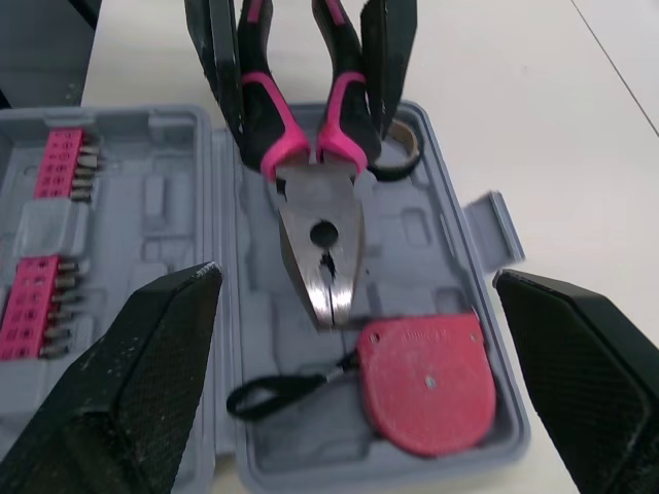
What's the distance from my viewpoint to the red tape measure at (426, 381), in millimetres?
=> 168
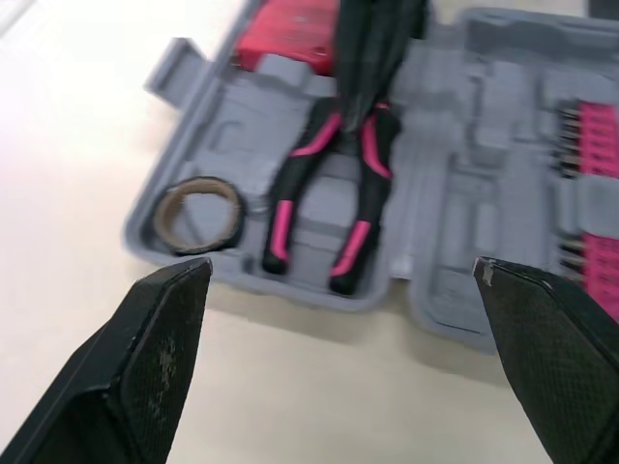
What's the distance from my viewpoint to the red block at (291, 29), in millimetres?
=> 219
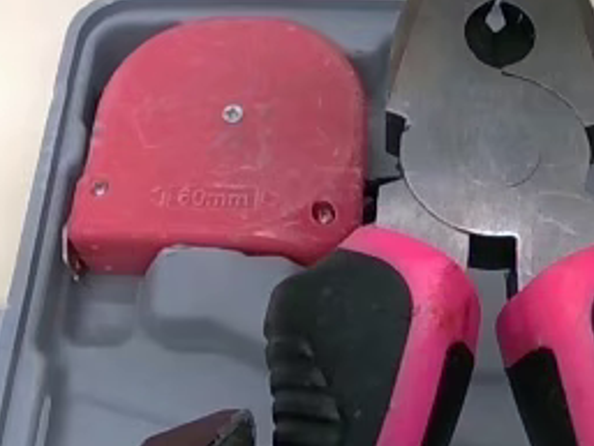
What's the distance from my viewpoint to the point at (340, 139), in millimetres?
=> 185
